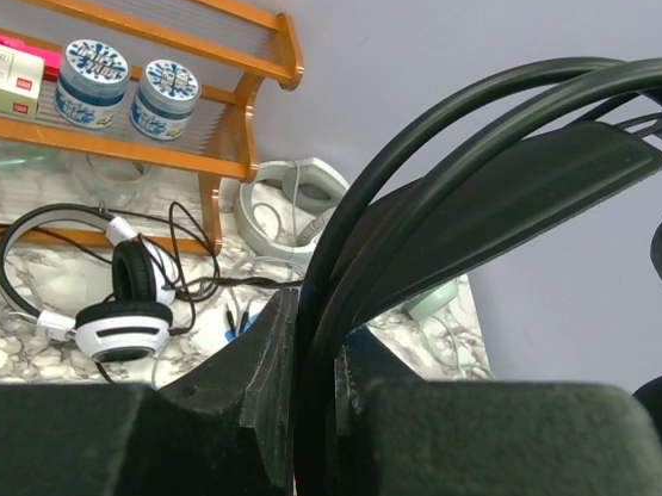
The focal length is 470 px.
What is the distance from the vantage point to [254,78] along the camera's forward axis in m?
0.613

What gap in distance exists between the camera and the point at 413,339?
0.853 meters

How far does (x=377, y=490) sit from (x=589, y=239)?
3.129 feet

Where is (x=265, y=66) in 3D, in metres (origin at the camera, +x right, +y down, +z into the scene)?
(-0.072, -0.200, 0.511)

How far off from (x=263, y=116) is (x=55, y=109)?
298mm

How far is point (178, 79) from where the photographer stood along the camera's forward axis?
52.7 cm

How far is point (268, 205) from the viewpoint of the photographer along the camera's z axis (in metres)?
0.813

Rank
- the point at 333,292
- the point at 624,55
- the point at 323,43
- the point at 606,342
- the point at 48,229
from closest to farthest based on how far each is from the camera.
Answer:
the point at 333,292, the point at 48,229, the point at 323,43, the point at 624,55, the point at 606,342

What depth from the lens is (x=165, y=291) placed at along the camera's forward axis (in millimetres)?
550

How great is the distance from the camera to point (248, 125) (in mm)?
622

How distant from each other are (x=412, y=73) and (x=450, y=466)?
702mm

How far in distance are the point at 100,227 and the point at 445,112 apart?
577 mm

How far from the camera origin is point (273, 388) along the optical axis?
2.90 inches

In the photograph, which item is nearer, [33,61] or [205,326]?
[33,61]

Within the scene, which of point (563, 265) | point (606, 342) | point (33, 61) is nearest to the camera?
point (33, 61)

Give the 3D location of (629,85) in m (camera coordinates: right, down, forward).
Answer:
(0.064, -0.035, 0.099)

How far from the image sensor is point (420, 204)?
97 millimetres

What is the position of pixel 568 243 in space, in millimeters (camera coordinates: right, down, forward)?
(457, -8, 889)

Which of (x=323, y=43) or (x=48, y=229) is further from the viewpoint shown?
(x=323, y=43)

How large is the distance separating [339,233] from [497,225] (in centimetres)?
3.6

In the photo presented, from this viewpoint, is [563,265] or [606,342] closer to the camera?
[606,342]

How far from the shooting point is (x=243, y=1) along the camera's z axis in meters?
0.555

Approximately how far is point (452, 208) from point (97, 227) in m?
0.583
